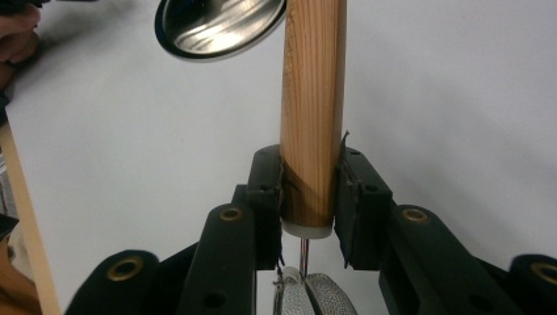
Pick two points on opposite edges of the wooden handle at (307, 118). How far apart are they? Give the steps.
Actual size ≈ 2.0 cm
Endpoints: (281, 117), (340, 120)
Size in the image = sqrt((340 - 281)^2 + (120 - 117)^2) = 59 px
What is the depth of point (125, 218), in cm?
21.7
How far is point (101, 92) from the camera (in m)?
0.28
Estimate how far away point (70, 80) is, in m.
0.30
